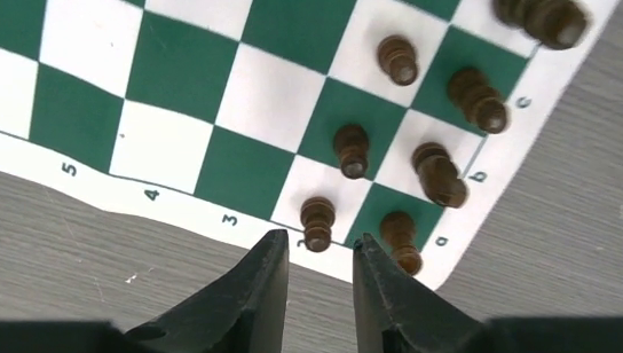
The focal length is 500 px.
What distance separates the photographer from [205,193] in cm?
22.6

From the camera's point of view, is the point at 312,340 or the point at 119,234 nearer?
the point at 119,234

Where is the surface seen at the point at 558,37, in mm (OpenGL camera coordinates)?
(72, 40, -142)

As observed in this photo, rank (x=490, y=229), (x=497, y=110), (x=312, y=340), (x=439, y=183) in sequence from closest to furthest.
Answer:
(x=497, y=110) < (x=439, y=183) < (x=490, y=229) < (x=312, y=340)

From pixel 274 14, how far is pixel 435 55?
66mm

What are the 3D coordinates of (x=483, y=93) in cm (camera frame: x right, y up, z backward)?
(6.3, 3.0, -17.8)

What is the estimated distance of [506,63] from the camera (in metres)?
0.198

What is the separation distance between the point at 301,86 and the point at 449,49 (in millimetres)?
61

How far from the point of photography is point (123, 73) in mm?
201

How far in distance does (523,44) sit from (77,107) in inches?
7.23

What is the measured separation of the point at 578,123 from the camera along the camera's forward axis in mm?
210

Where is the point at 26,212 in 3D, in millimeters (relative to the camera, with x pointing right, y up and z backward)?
(-133, -17, -234)

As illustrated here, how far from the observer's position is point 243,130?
0.697 feet

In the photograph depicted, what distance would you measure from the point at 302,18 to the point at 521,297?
179 millimetres

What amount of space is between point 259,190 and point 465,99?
9.8cm

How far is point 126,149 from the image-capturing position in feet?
0.706

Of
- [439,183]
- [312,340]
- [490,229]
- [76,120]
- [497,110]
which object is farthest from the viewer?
[312,340]

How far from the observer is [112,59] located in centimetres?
19.8

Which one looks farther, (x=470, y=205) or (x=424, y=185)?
(x=470, y=205)

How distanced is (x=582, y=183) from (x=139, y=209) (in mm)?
204

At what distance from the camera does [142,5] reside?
18.9cm

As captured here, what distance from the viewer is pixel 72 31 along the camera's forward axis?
195 mm

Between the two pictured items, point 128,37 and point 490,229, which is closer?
point 128,37
